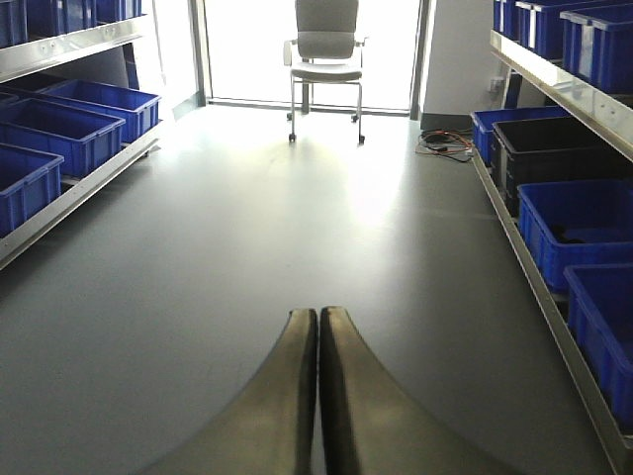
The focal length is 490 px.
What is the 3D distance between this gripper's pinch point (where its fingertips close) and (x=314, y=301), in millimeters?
1602

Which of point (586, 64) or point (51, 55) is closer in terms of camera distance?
point (586, 64)

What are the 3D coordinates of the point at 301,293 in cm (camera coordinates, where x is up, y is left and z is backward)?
(-25.7, 5.2, -174.2)

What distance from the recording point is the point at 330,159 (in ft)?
9.61

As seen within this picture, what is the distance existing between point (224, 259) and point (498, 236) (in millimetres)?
1163

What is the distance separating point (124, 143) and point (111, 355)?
1265 millimetres

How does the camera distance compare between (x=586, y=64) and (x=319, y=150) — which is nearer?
(x=586, y=64)

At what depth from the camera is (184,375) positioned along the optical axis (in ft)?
4.57

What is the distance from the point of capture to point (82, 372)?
1.40 metres

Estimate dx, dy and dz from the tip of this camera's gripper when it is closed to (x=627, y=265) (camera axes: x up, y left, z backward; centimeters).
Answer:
(-7.5, -73.7, -104.6)

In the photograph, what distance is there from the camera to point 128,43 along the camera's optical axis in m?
2.44

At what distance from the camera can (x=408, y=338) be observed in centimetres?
154.1

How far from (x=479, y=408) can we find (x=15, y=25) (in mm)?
1820

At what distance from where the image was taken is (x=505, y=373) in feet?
4.61

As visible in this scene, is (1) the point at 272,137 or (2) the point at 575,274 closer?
(2) the point at 575,274

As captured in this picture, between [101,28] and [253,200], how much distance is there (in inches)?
39.39

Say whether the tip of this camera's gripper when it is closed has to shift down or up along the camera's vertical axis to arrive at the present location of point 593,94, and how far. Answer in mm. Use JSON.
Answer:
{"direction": "up", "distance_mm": 330}

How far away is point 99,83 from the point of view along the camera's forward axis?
2658mm

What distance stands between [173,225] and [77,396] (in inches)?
38.57

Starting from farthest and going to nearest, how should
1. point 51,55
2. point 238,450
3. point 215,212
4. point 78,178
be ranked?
point 215,212 > point 78,178 > point 51,55 > point 238,450

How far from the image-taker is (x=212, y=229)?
216.4 centimetres

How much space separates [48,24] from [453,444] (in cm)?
211.9

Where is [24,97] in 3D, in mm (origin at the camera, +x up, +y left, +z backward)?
(572, 1340, -2270)

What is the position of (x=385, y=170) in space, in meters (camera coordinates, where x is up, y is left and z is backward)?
(0.288, -0.394, -2.771)

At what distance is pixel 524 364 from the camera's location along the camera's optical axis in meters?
1.43

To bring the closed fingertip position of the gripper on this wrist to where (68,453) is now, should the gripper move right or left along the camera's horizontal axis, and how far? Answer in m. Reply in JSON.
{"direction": "left", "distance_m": 0.584}

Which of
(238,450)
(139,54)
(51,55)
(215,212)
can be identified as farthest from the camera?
(139,54)
